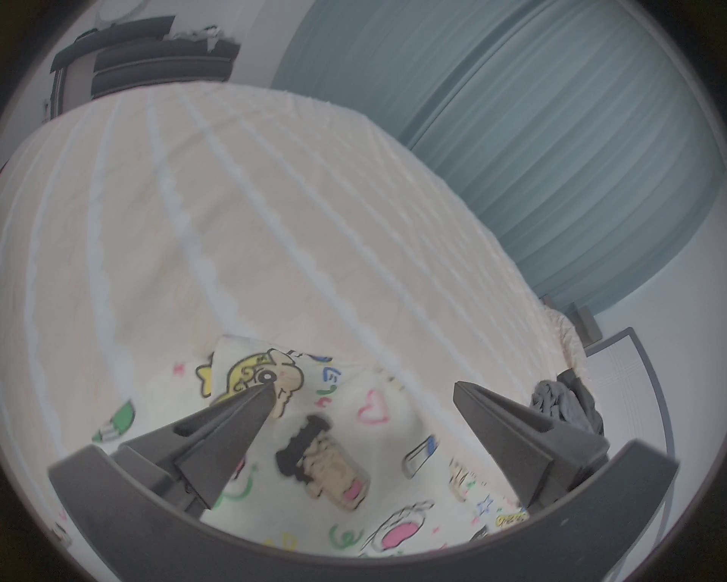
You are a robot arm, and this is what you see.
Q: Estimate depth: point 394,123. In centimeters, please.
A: Roughly 101.1 centimeters
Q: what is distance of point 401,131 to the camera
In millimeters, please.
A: Roughly 1020 millimeters
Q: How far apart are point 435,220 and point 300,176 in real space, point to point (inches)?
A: Roughly 12.1 inches
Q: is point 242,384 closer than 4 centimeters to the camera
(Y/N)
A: N
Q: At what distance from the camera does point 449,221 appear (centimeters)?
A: Roughly 48.0 centimeters
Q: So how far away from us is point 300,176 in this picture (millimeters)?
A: Roughly 233 millimeters
